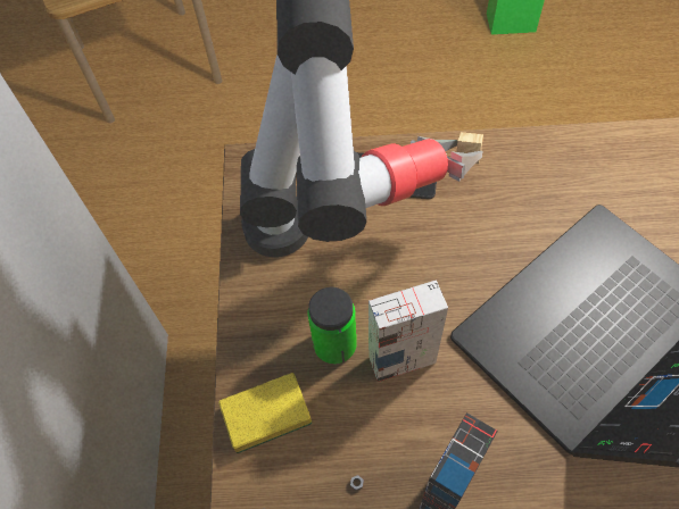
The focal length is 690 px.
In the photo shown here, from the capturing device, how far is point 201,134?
7.492ft

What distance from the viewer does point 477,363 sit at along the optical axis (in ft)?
3.248

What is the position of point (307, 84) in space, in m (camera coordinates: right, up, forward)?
(-0.035, 0.187, 0.762)

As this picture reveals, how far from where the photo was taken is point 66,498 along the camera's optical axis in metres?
1.205

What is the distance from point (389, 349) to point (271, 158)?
295mm

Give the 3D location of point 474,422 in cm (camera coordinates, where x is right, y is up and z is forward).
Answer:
(15.0, -18.6, 76.6)

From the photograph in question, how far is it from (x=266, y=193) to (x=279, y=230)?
11.1 centimetres

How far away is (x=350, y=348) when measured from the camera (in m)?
0.978

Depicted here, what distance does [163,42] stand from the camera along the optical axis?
8.209 ft

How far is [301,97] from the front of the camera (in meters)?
0.772

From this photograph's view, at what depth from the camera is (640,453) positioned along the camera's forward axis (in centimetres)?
78.2

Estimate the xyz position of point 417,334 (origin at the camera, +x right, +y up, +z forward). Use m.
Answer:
(0.100, -0.102, 0.882)

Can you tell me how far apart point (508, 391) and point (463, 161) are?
328mm

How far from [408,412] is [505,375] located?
147 millimetres

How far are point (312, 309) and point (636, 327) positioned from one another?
482 millimetres

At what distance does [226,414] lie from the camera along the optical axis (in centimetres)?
94.7

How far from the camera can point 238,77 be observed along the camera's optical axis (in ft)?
7.886
